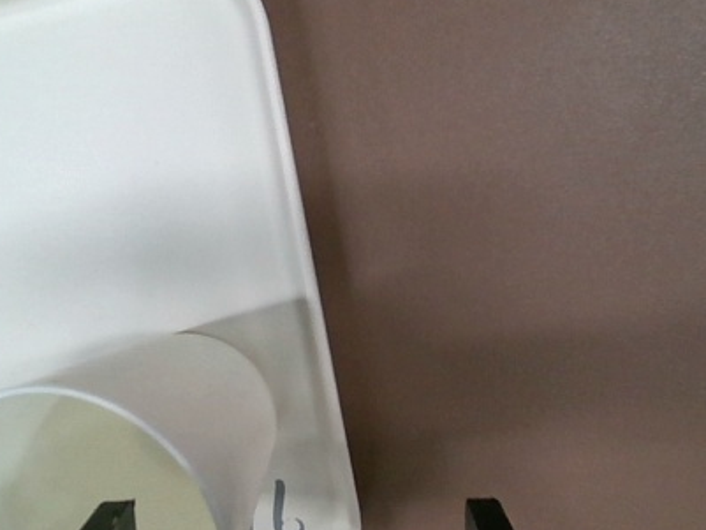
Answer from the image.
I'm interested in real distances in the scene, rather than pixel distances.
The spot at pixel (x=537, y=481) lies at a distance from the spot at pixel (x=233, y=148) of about 14.5 centimeters.
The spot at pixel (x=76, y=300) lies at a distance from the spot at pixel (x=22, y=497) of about 7.0 centimeters.
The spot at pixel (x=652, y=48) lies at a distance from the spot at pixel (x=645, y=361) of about 9.3 centimeters.
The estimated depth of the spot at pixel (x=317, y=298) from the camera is 21.6 centimeters.
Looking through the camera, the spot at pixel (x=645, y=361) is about 21.0 centimeters away.
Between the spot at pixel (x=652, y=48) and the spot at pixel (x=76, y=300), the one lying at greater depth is the spot at pixel (x=76, y=300).
